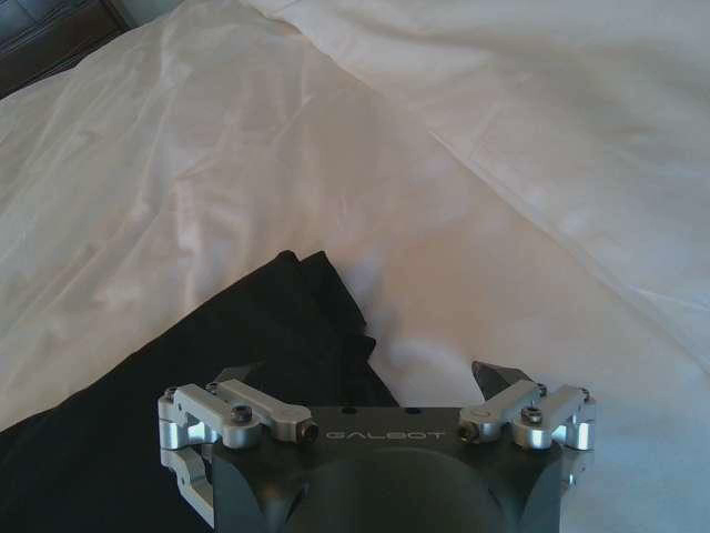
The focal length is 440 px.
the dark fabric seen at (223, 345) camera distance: 28.6 cm.
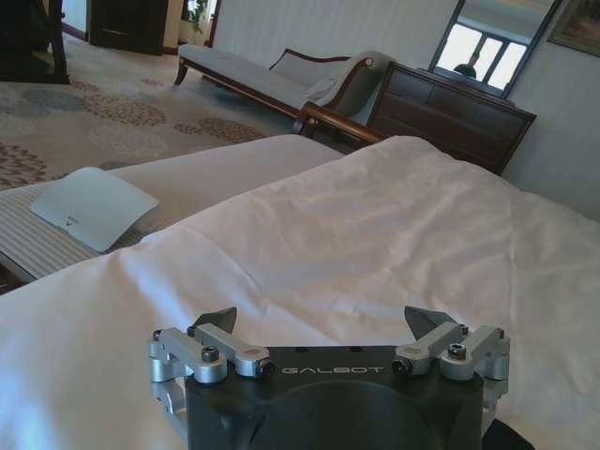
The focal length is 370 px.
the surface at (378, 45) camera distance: 337.8 cm.
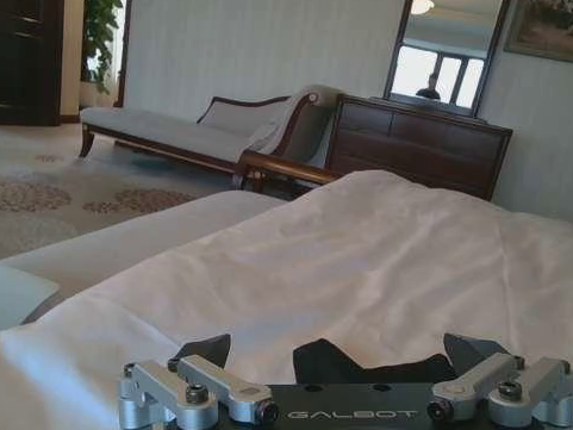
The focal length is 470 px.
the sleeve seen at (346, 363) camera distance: 43.0 cm.
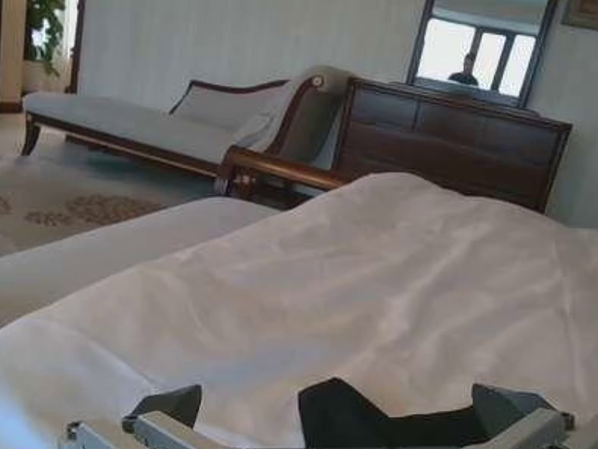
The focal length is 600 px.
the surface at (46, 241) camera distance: 238.2 cm.
